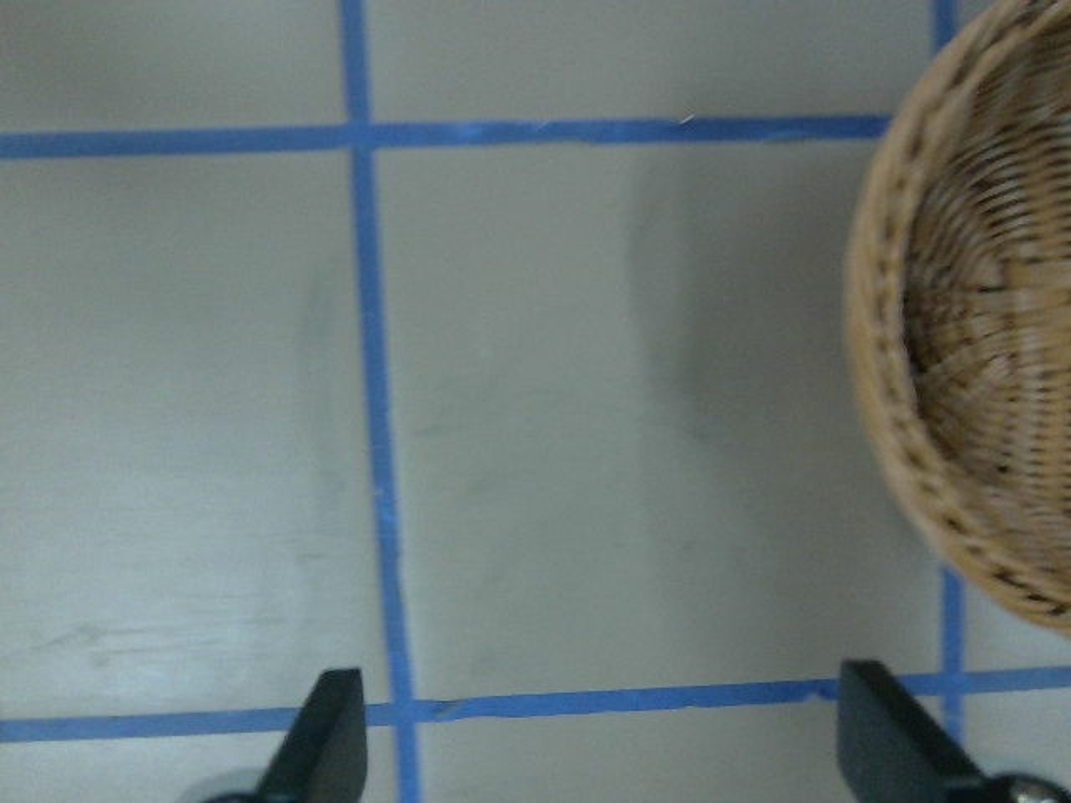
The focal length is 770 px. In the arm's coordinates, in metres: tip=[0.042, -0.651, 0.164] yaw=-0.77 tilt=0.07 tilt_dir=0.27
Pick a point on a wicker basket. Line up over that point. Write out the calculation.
Wicker basket: at (961, 238)
Going straight down, the gripper lands at: (555, 531)
Error right in the picture ~ 0.167 m
Error up in the picture ~ 0.117 m
Picture right, in the arm's axes = (cos(yaw), sin(yaw)) = (cos(-0.77), sin(-0.77)) = (0.718, -0.696)
Picture up, in the arm's axes = (-sin(yaw), cos(yaw)) = (0.696, 0.718)
Move = error right * picture right + error up * picture up = 0.167 * (0.718, -0.696) + 0.117 * (0.696, 0.718) = (0.201, -0.032) m
New position = tip + move = (0.042, -0.651) + (0.201, -0.032) = (0.243, -0.683) m
Distance to move = sqrt(0.201**2 + (-0.032)**2) = 0.204 m
Lined up already (within 0.02 m)? 0.204 >= 0.02, so no
